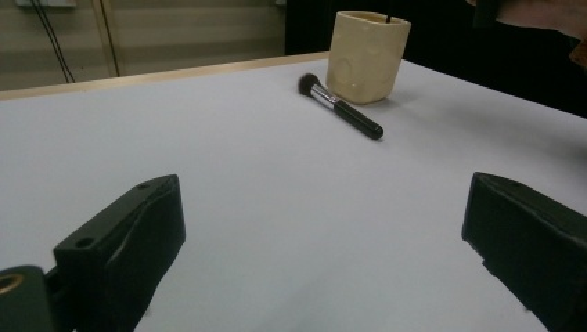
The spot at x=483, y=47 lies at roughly 80cm from the camera.
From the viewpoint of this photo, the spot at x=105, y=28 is 125cm away.
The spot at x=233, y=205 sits 24cm from the camera.
